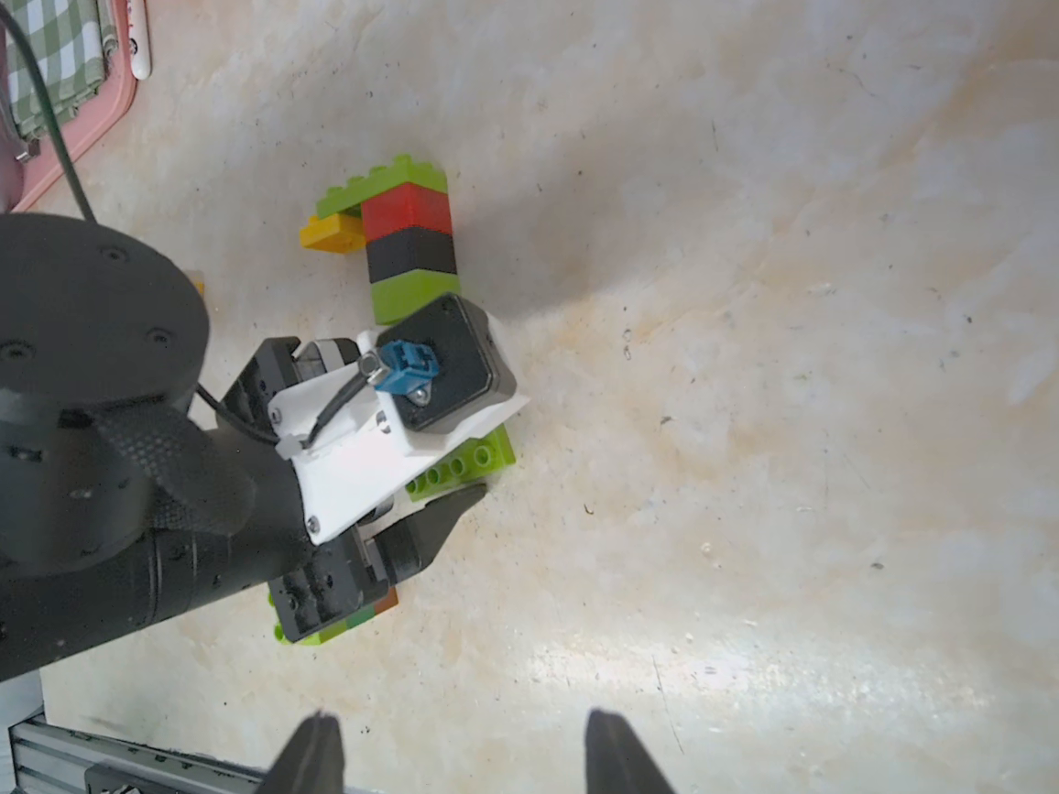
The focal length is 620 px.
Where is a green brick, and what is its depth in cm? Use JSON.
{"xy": [408, 170], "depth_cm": 28.7}
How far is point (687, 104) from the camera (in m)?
0.239
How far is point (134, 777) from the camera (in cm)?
52.5
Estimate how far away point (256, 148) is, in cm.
40.0
